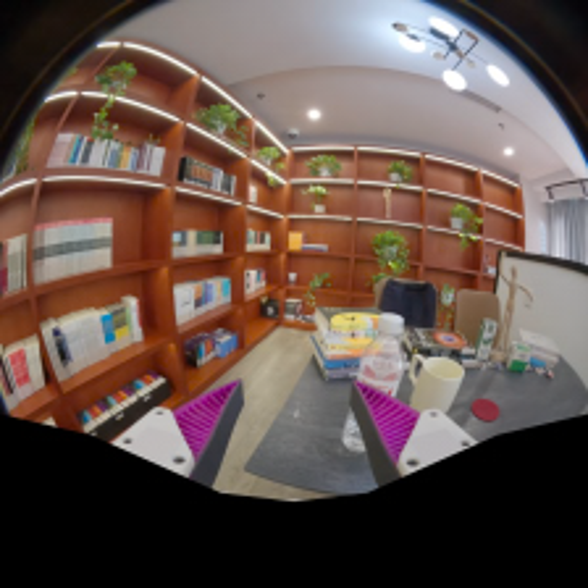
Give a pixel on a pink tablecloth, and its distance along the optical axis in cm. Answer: Pink tablecloth not found
Point to the tabletop. Answer: <311, 416>
Where in the image can you see a potted plant? Answer: <389, 255>
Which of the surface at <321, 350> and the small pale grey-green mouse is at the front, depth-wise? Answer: No small pale grey-green mouse visible
Tell me the distance from the camera to the white cup. Use cm. Just the number. Answer: 29.5
